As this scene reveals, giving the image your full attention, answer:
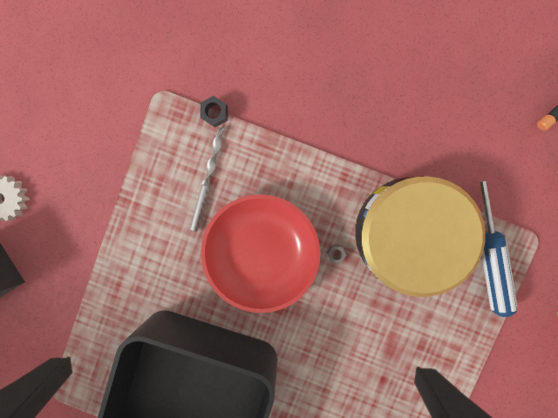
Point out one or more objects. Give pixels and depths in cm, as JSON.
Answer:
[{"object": "tray", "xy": [187, 379], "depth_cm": 28.6}, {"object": "screwdriver", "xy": [497, 266], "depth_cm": 25.7}, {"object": "nut", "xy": [340, 258], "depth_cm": 27.2}, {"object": "gear", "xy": [11, 198], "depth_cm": 27.9}, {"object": "can", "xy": [420, 235], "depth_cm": 23.9}, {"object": "bowl", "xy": [260, 253], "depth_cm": 27.6}]

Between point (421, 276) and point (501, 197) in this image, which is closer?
point (421, 276)

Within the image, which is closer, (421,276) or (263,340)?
(421,276)

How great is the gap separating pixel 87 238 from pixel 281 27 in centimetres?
23.0

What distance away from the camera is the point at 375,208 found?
240mm

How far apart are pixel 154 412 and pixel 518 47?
408 millimetres

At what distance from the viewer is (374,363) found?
28.2 cm

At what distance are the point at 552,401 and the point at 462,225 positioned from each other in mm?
179

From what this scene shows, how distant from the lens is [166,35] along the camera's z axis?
0.27 metres

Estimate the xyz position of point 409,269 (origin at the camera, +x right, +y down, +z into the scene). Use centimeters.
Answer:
(9.0, 4.2, 24.1)

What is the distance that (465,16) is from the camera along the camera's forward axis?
0.26m

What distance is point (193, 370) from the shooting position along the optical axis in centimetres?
28.6

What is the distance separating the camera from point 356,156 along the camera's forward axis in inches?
10.78

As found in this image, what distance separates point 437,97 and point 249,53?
0.489 feet

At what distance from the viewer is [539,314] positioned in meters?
0.28

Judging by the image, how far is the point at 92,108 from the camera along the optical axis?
10.99 inches

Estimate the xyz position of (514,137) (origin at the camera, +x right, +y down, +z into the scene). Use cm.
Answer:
(18.1, -5.5, 26.8)
